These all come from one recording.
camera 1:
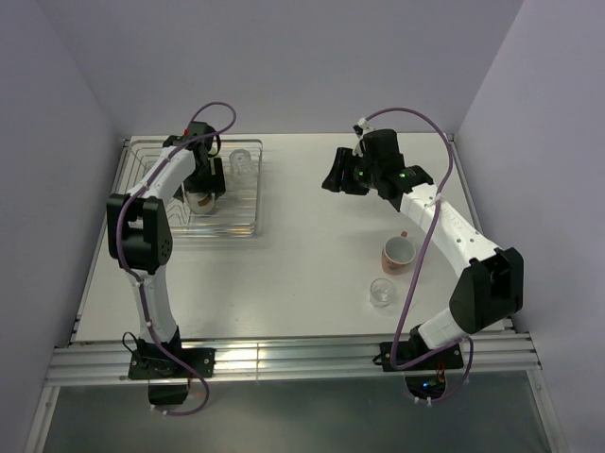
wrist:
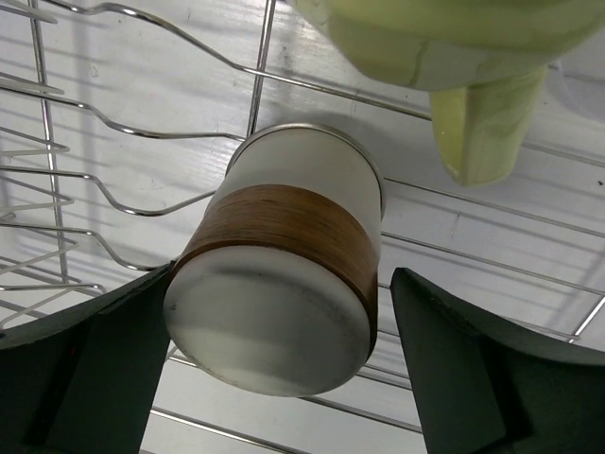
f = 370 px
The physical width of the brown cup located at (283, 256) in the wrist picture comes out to 59 mm.
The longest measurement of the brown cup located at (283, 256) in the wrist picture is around 104 mm.
